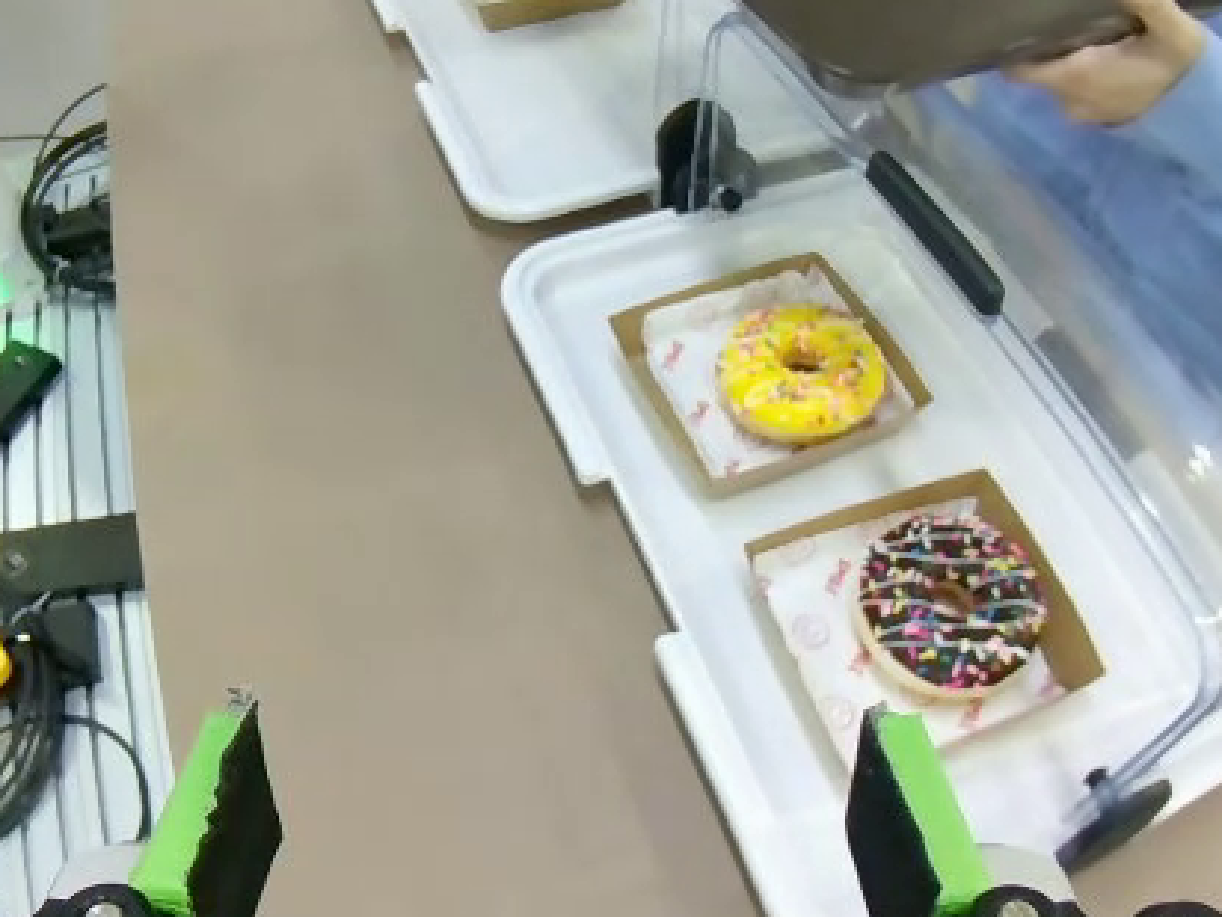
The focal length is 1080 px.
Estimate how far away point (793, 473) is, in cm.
57.1
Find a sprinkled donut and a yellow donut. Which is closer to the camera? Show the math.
Sprinkled donut: pixel (953, 609), depth ≈ 47.6 cm
Yellow donut: pixel (799, 369), depth ≈ 59.5 cm
Compare the depths: 47.6 < 59.5
Closer: sprinkled donut
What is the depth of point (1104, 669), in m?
0.46
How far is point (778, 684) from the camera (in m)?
0.50
